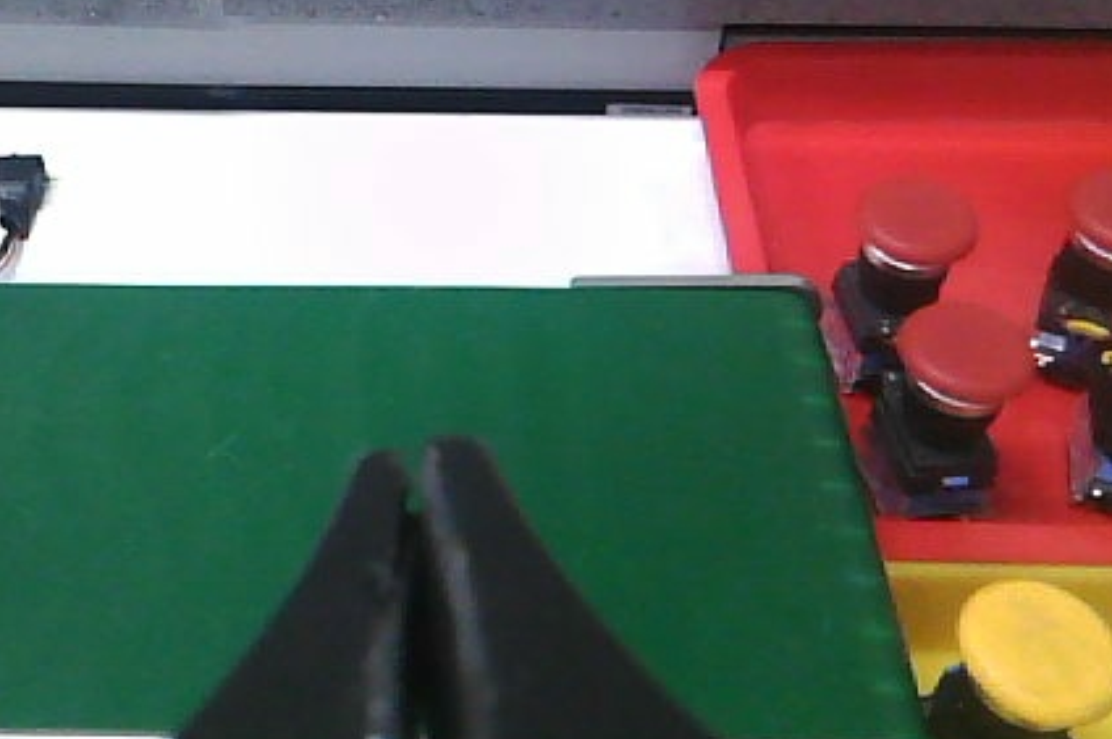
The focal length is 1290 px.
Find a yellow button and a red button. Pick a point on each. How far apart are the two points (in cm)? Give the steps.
Yellow button: at (1039, 651), depth ~ 31.2 cm
Red button: at (913, 218), depth ~ 42.2 cm
Gap across the image ~ 10.3 cm
Depth gap = 42.2 - 31.2 = 11.0 cm
Straight-line distance = sqrt(gap across the image**2 + depth gap**2) = sqrt(10.3**2 + 11.0**2) = 15.1 cm
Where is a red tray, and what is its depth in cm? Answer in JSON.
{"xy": [1011, 119], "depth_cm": 56.2}
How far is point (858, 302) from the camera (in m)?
0.446
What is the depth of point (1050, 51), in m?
0.546
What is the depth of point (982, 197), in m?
0.537
